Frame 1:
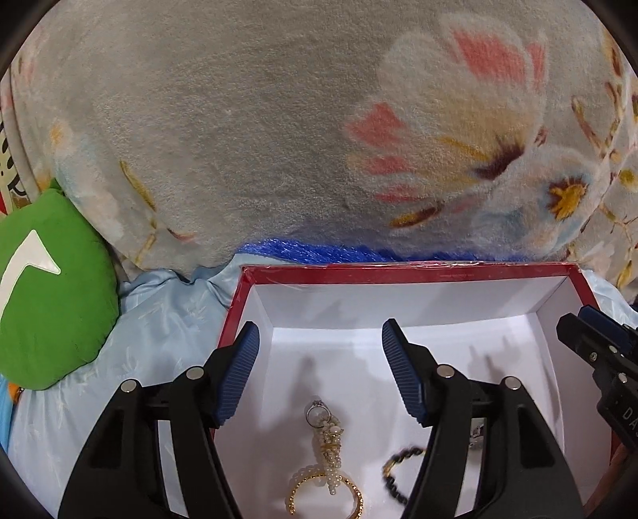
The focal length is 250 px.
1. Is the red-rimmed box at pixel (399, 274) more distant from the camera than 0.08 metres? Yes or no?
yes
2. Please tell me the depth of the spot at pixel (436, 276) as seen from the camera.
roughly 0.17 metres
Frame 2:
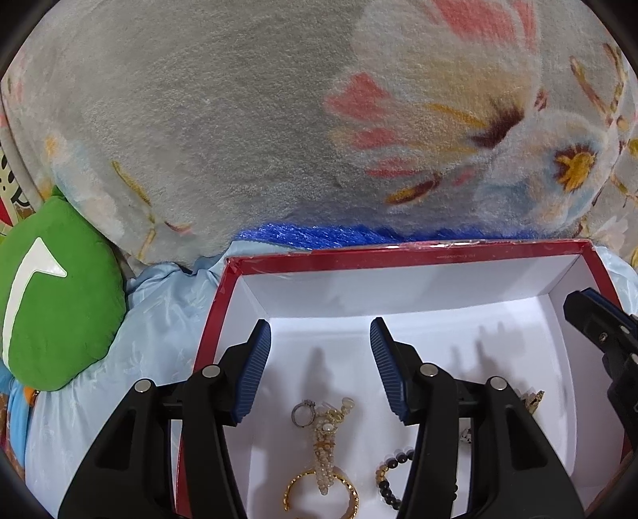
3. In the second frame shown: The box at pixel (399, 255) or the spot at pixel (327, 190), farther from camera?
the spot at pixel (327, 190)
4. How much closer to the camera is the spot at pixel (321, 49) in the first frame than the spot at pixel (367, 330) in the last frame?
0.09 metres
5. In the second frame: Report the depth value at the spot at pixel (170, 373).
roughly 0.20 metres
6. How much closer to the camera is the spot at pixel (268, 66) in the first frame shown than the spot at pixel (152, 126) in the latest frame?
0.03 metres
